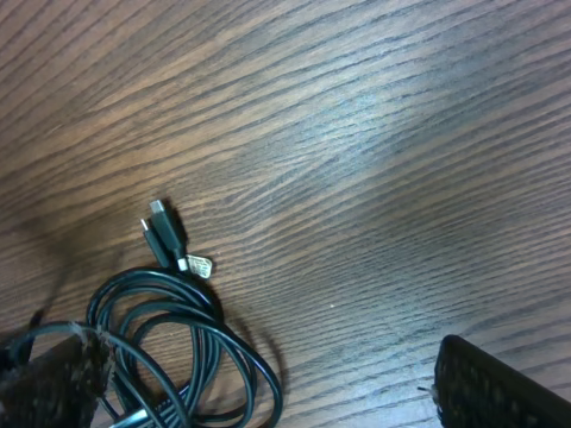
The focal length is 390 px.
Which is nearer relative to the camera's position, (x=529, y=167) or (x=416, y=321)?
(x=529, y=167)

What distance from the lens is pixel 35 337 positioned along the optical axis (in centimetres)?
24.4

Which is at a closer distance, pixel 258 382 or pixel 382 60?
pixel 382 60

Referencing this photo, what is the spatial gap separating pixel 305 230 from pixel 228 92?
0.076m

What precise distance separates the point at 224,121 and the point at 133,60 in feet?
0.193

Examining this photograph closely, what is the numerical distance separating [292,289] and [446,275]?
2.87 inches

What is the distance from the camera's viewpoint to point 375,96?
168 millimetres

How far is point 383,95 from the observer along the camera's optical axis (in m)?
0.167

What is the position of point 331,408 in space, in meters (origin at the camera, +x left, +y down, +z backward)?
(-0.024, 0.102, -0.202)

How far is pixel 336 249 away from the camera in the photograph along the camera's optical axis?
18.5 centimetres

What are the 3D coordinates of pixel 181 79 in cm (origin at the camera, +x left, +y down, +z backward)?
(5.2, -6.7, -19.0)

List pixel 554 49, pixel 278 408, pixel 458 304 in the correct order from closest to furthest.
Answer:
pixel 554 49
pixel 458 304
pixel 278 408

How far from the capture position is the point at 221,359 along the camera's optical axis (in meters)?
0.214

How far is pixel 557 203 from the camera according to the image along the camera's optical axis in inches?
6.20

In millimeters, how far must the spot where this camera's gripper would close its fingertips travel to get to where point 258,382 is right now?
130

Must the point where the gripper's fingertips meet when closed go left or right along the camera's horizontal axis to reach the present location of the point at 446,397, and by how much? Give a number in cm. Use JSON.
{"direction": "right", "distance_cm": 4.2}

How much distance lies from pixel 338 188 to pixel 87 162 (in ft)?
0.463

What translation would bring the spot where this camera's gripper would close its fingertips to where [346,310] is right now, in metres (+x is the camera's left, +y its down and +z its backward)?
(-0.032, 0.013, -0.095)

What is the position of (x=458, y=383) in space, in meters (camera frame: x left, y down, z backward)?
(-0.039, 0.038, -0.087)

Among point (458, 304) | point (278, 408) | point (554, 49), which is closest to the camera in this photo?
point (554, 49)

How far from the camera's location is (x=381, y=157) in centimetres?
17.2

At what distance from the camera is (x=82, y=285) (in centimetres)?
23.1

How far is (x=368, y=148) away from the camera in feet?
0.567

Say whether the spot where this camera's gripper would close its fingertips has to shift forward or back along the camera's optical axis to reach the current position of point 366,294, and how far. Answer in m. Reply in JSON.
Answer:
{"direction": "forward", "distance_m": 0.091}

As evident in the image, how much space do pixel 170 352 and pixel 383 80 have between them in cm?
18.5

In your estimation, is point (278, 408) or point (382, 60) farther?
point (278, 408)

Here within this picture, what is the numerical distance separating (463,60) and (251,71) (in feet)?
0.299
